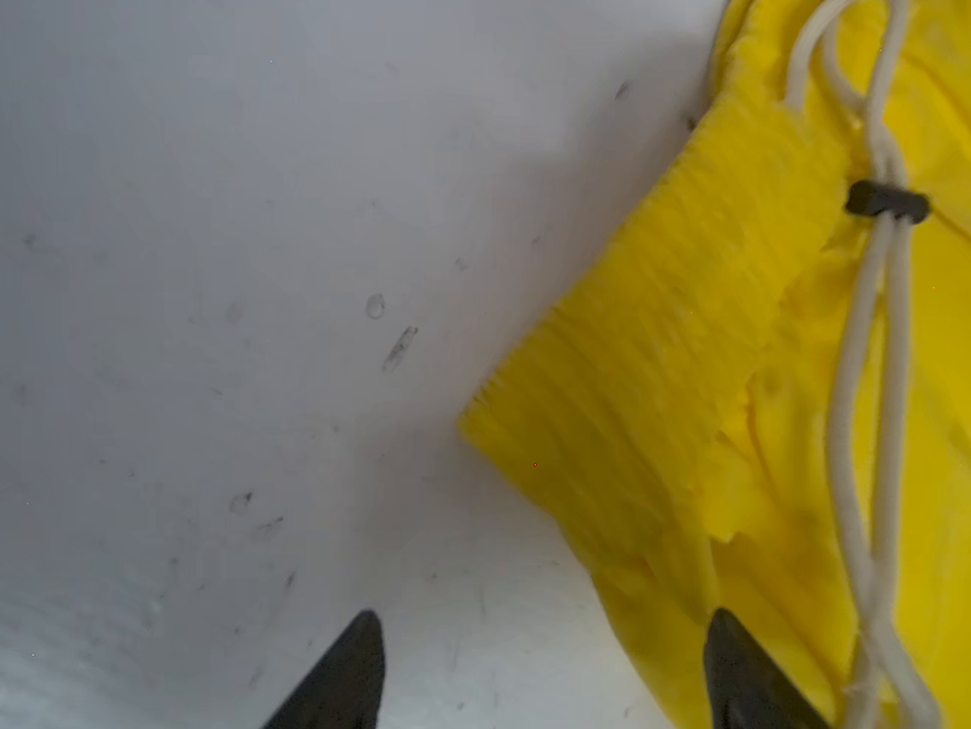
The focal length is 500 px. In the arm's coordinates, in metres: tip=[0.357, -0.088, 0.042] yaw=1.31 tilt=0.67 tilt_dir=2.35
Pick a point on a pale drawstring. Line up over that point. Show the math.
Pale drawstring: pixel (872, 560)
Going straight down, the gripper lands at: (488, 581)
Error right in the picture ≈ 0.103 m
Error up in the picture ≈ -0.001 m
Picture right, in the arm's axes = (cos(yaw), sin(yaw)) = (cos(1.31), sin(1.31)) = (0.258, 0.966)
Picture up, in the arm's axes = (-sin(yaw), cos(yaw)) = (-0.966, 0.258)
Move = error right × picture right + error up × picture up = 0.103 × (0.258, 0.966) + (-0.001) × (-0.966, 0.258) = (0.028, 0.099) m
New position = tip + move = (0.357, -0.088) + (0.028, 0.099) = (0.385, 0.011) m
Distance to move = √(0.028² + 0.099²) = 0.103 m
Lined up before the move (within 0.02 m)? 0.103 ≥ 0.02, so no
